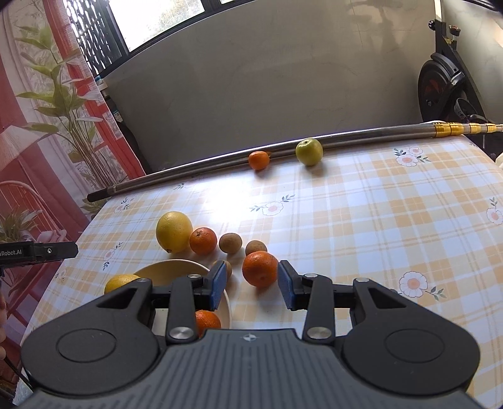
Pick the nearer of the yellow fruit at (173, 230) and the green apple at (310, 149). the yellow fruit
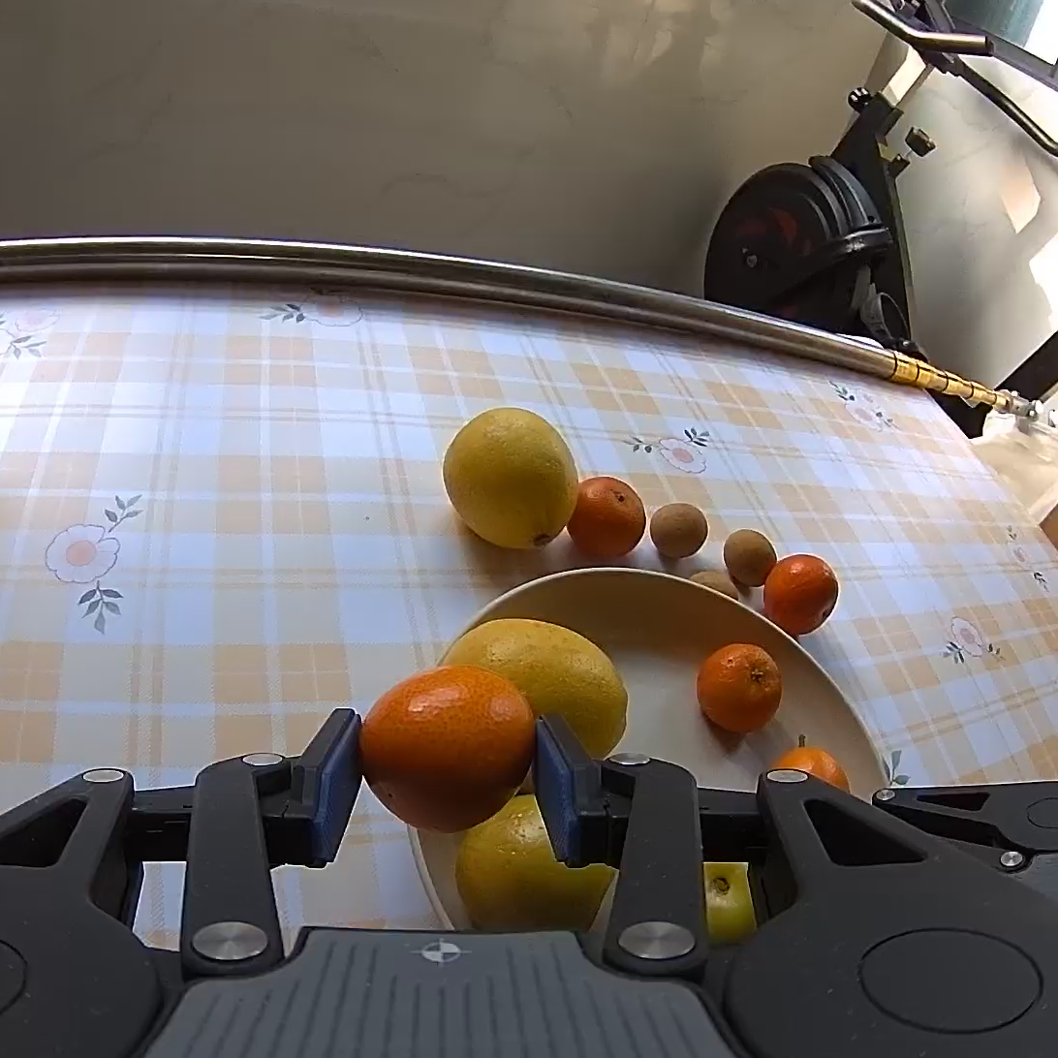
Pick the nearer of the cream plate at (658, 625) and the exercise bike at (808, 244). the cream plate
